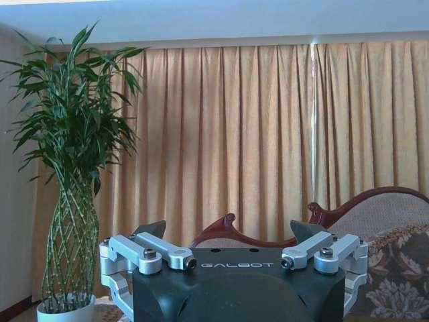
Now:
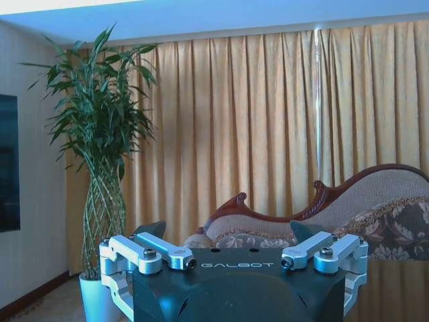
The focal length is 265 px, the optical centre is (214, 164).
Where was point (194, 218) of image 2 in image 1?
[178, 240]
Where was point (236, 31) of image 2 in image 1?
[230, 41]
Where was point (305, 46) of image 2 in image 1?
[301, 60]
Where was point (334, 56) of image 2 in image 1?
[330, 71]
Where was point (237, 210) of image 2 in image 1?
[225, 233]
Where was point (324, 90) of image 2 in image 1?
[320, 106]
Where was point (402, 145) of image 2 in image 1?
[400, 167]
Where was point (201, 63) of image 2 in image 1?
[191, 72]
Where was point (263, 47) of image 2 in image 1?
[257, 59]
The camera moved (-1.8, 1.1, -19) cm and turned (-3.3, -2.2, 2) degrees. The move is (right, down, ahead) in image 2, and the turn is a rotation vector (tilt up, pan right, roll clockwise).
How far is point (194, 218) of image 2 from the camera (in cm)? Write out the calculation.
Same point in image 1: (178, 240)
Lens distortion: small
Corrected for the turn = (178, 240) rotated by (3.3, 2.2, -2) degrees = (191, 224)
Parallax in y = 224 - 218 = 6 px, too small to triangulate
Depth ≈ 255.3 cm
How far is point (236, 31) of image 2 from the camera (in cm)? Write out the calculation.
Same point in image 1: (230, 41)
Lens distortion: small
Corrected for the turn = (230, 41) rotated by (3.3, 2.2, -2) degrees = (236, 21)
Parallax in y = 21 - 31 = -10 px
Pixels from centre = 21 - 164 = -143 px
Depth = (focal length × move down - pixels from centre × move ahead) / parallax = (265 × 1.1 - (-143) × (-19)) / (-10) = (291.5 - 2717) / (-10) = -2425.5 / (-10) = 242.6 cm
